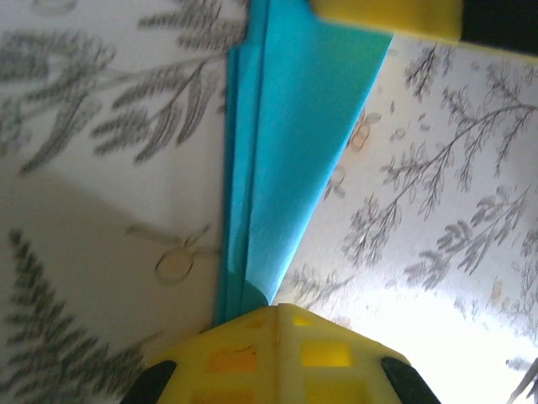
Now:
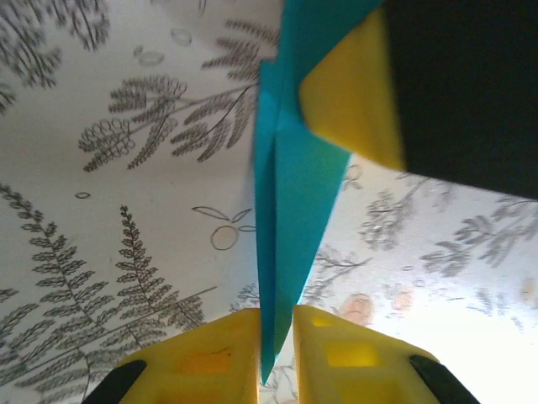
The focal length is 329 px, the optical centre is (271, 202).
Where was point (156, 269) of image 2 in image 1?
[74, 318]
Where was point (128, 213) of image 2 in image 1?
[23, 240]
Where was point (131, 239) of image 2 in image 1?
[30, 278]
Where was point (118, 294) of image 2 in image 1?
[11, 361]
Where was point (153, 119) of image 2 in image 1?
[62, 98]
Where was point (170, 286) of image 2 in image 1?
[96, 339]
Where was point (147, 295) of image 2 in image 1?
[60, 357]
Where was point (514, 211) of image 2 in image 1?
[491, 215]
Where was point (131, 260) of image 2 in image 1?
[31, 309]
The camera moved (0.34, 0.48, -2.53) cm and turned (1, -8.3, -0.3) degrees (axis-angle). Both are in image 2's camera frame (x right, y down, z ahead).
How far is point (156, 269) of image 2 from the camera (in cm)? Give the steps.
Match in image 1: (74, 318)
Lens distortion: small
With the camera's turn undone = (74, 318) rotated by (-1, 8.3, 0.3) degrees = (132, 315)
Disparity in y = 315 - 269 = 46 px
Pixels from centre = 315 - 202 = 113 px
Depth = (focal length * move down - pixels from centre * move ahead) / disparity = (329 * 0.48 - 113 * (-2.53)) / 46 = (157.92 - (-285.89)) / 46 = 443.81 / 46 = 9.6 cm
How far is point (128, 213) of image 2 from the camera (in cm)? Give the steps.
Match in image 1: (23, 240)
Lens distortion: small
With the camera's turn undone = (23, 240) rotated by (-1, 8.3, 0.3) degrees = (90, 241)
Disparity in x = 90 - 128 = -38 px
Pixels from centre = 90 - 271 = -181 px
Depth = (focal length * move right - pixels from centre * move ahead) / disparity = (329 * 0.34 - (-181) * (-2.53)) / (-38) = (111.86 - 457.93) / (-38) = -346.07 / (-38) = 9.1 cm
